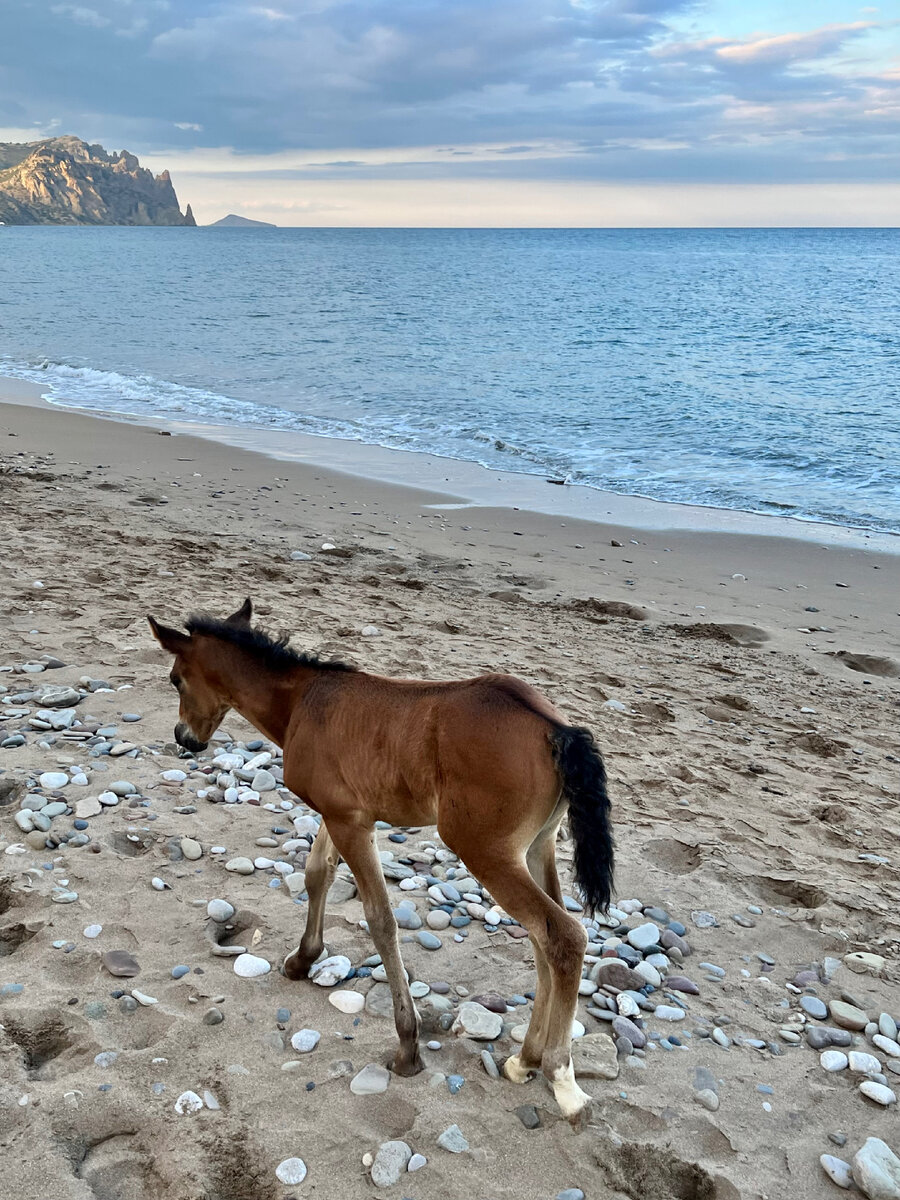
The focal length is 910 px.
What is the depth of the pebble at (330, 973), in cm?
391.0
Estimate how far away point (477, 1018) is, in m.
3.643
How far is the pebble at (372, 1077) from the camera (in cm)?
333.8
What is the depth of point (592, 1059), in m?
3.502
